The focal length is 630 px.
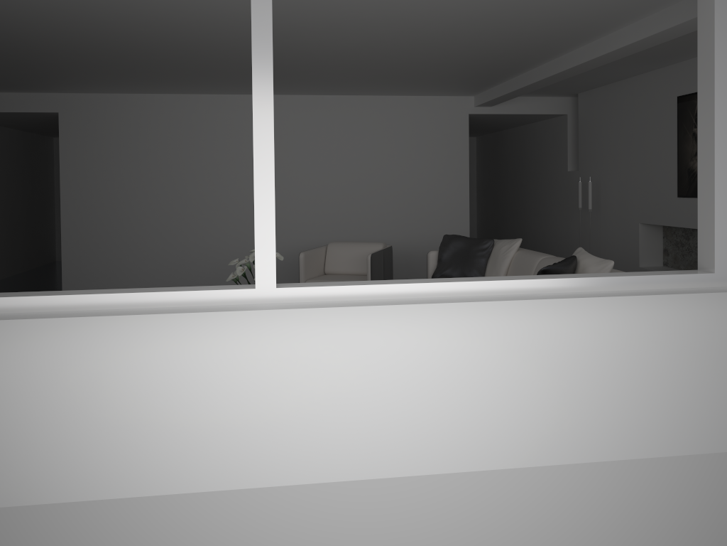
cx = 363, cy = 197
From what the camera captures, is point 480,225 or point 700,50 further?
point 480,225

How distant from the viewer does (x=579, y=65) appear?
5491mm

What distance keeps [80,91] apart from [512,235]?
700 cm

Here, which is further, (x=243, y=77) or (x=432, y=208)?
(x=432, y=208)

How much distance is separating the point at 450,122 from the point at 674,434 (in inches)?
227

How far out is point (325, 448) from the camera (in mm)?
2793

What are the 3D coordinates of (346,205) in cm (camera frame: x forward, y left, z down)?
(818, 23, 10)

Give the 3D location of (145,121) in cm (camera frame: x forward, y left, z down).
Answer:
(783, 273, -96)

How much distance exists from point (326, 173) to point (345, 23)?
12.3 feet

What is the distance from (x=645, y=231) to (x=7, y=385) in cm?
633

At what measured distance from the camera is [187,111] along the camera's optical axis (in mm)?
7887

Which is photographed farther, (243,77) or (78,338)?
(243,77)

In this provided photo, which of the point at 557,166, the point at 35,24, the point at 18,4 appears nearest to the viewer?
the point at 18,4

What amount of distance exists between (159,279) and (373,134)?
3295 mm

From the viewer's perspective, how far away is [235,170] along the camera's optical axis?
7982 mm

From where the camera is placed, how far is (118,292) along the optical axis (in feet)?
7.79

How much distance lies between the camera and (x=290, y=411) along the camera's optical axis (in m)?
2.77

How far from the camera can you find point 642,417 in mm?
2998

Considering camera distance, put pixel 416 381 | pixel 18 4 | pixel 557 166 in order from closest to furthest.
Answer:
pixel 416 381 < pixel 18 4 < pixel 557 166

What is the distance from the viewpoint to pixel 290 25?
459cm

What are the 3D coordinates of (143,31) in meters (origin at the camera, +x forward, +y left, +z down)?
(4.71, 1.66, -1.25)

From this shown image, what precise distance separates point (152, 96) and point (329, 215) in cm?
268

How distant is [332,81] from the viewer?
706 centimetres
